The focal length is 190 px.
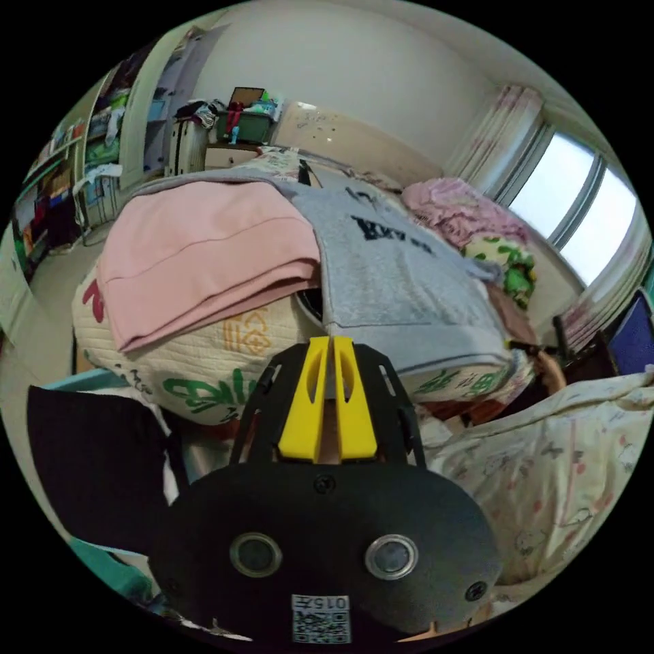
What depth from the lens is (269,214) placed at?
0.792 ft

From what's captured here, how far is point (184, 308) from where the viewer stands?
17.4 centimetres

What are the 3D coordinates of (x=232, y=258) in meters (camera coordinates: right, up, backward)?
(-0.118, 0.092, -0.207)

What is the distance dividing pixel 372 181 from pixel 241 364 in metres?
2.09

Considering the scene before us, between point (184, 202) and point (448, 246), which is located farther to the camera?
point (448, 246)

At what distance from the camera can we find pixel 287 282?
0.799 feet

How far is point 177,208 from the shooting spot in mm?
214

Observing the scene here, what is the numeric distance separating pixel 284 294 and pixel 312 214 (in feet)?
0.90

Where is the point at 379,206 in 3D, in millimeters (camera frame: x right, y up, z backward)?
(230, 576, -743)

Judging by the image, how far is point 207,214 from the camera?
227 millimetres

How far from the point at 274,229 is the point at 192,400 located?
287mm

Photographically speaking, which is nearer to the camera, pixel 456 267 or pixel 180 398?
pixel 180 398

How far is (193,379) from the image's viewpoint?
0.22m

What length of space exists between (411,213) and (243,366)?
1.55 meters

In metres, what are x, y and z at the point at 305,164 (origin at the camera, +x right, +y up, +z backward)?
(-0.198, 1.413, -1.226)

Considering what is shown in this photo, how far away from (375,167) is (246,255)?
2620 mm

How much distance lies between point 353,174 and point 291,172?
105.9cm

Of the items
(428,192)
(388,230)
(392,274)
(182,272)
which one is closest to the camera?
(182,272)

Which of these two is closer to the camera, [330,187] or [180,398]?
[180,398]

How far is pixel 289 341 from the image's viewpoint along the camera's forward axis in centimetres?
25.0

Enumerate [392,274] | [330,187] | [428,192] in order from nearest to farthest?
[392,274] < [330,187] < [428,192]

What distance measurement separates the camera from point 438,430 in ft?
1.67

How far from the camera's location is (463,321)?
389 millimetres
